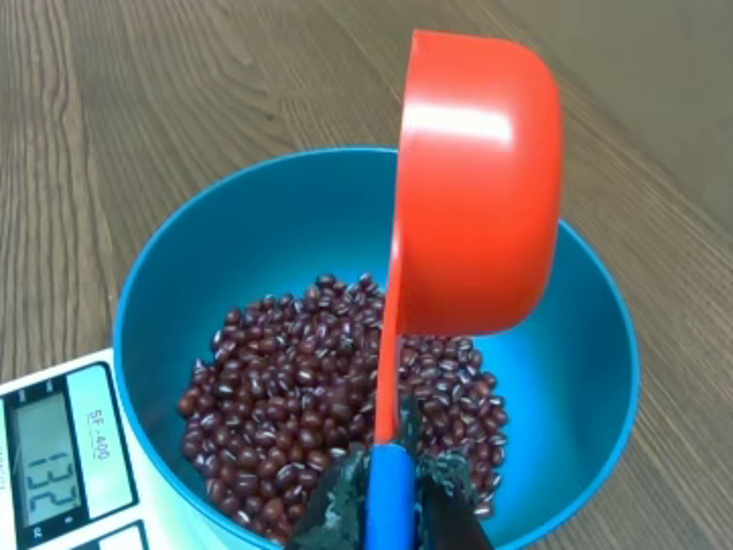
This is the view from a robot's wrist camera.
### What's nearer the fingertips, the blue bowl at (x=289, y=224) or the scoop?
The scoop — that one's closer.

### How far does the display at (x=45, y=453) lie from the point of view of this shot?
255 mm or so.

### Tell me the sideways distance I'd have to cover to line up with the display at (x=45, y=453).
My estimate is 142 mm left.

